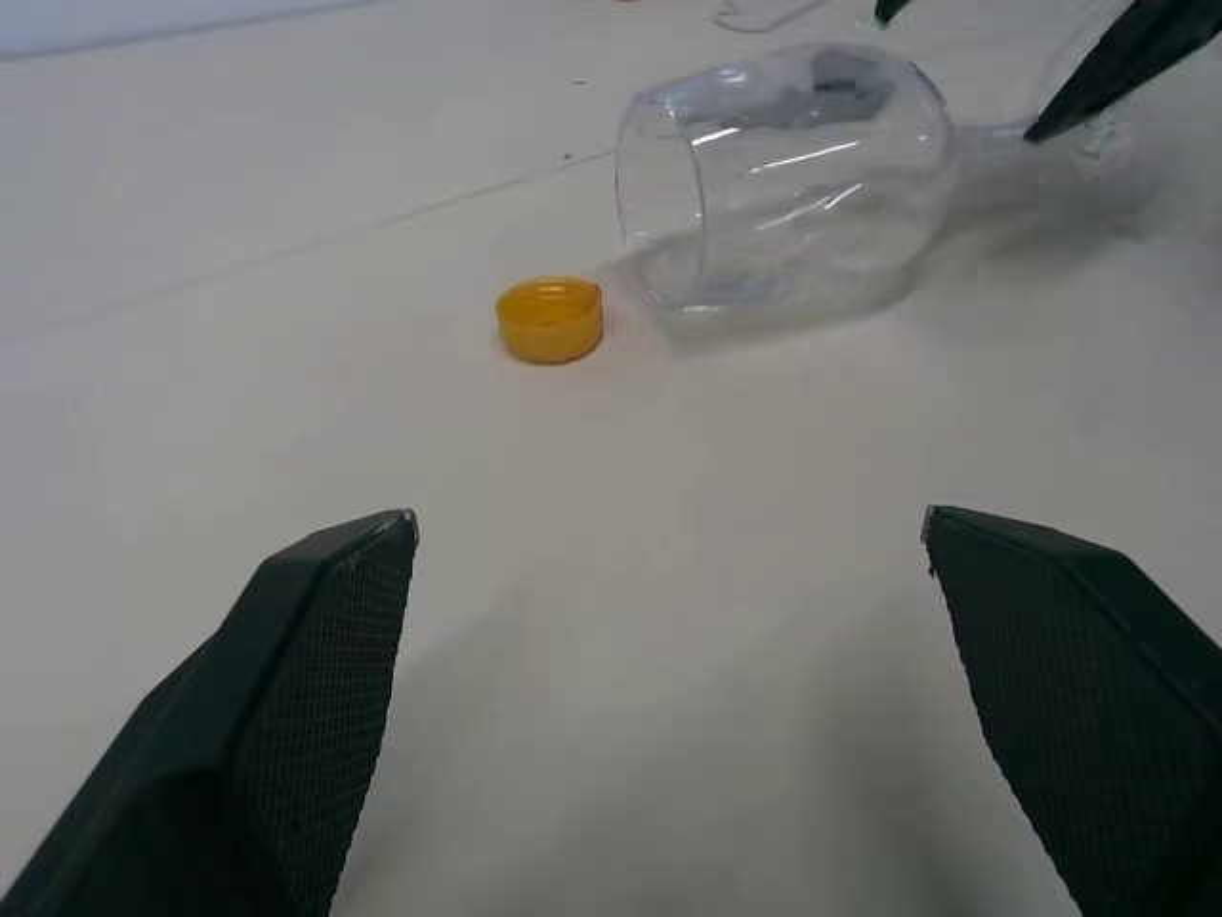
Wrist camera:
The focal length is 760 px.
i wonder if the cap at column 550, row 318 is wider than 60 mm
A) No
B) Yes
A
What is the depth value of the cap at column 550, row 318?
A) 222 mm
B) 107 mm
A
